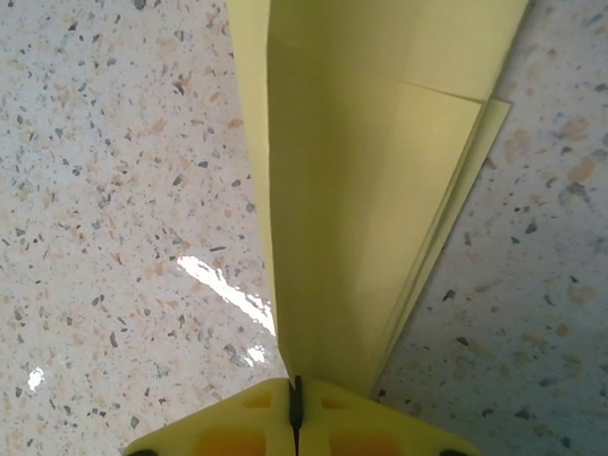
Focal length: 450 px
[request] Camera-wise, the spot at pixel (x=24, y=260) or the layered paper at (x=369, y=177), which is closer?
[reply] The layered paper at (x=369, y=177) is closer to the camera.
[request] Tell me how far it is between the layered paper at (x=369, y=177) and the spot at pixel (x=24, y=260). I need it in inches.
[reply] About 4.2 inches.
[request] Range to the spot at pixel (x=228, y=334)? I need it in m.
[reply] About 0.104 meters.
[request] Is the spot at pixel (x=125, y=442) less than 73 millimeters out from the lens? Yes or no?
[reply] No
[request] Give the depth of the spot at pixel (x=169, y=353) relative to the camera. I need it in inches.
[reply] About 4.4 inches.
